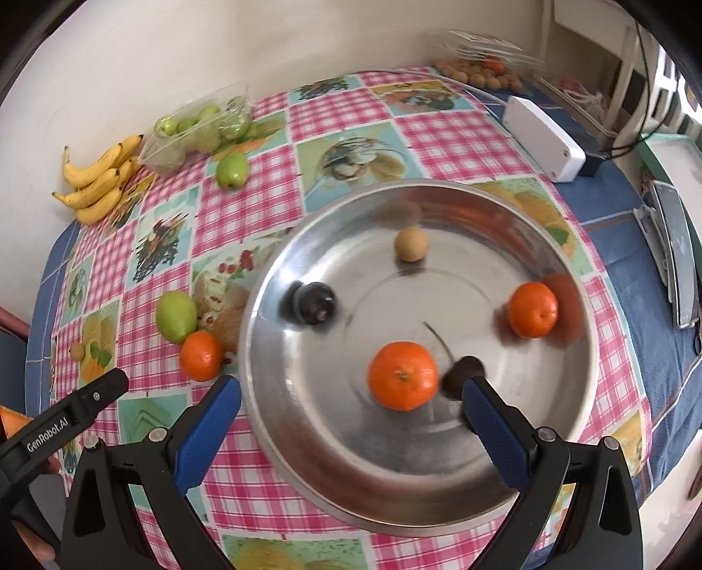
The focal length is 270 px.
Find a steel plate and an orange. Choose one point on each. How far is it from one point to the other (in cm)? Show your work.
Steel plate: pixel (400, 474), depth ≈ 14.2 cm
Orange: pixel (403, 376), depth ≈ 13.4 cm
Gap across the image ≈ 6.9 cm
Depth gap = 14.2 − 13.4 = 0.8 cm
Straight-line distance = √(gap across the image² + depth gap²) = √(6.9² + 0.8²) = 6.9 cm
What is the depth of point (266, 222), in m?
0.233
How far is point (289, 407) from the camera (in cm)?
16.0
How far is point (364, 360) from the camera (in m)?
0.175
